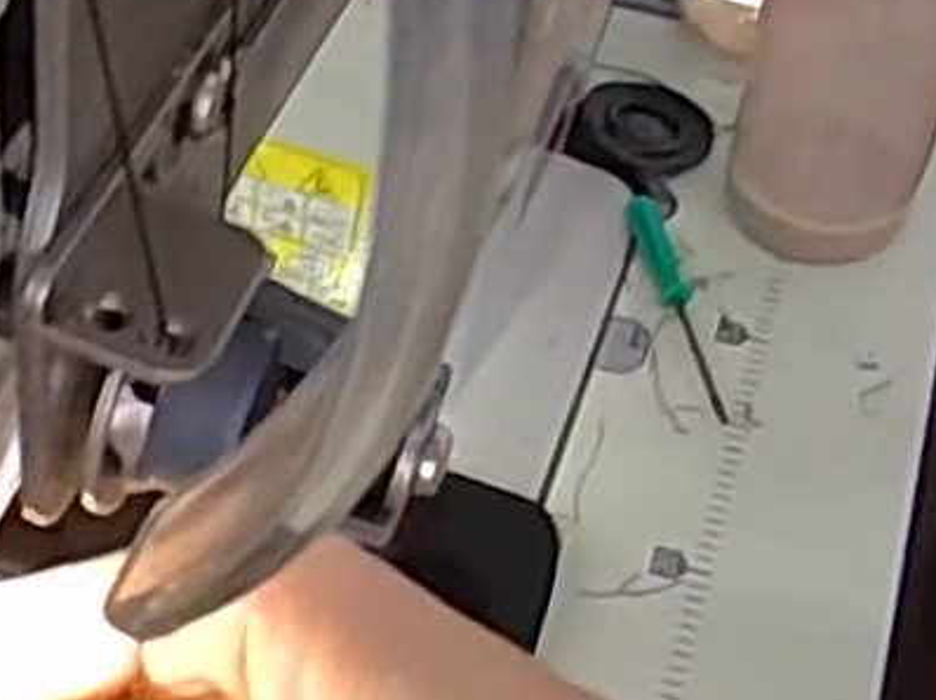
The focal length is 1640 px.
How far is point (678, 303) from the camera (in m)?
0.574
